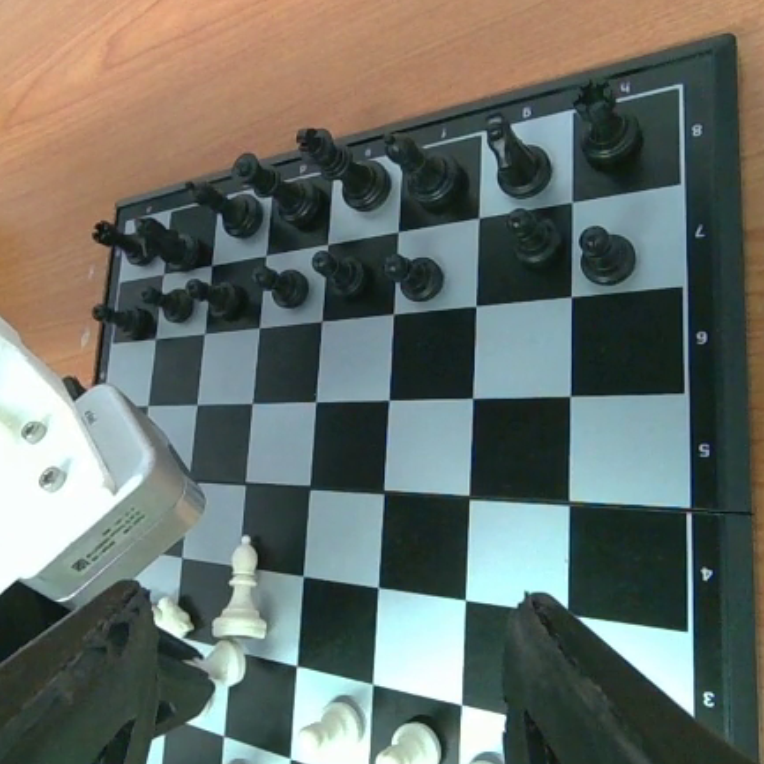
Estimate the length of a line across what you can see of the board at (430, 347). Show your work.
Physical size ≈ 22.1 cm
Edge pixels: (407, 122), (474, 757)
Size in the image = √((474 - 407)² + (757 - 122)²) = 639 px
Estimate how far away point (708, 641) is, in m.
0.180
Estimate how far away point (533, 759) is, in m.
0.082
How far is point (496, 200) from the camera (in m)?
0.236
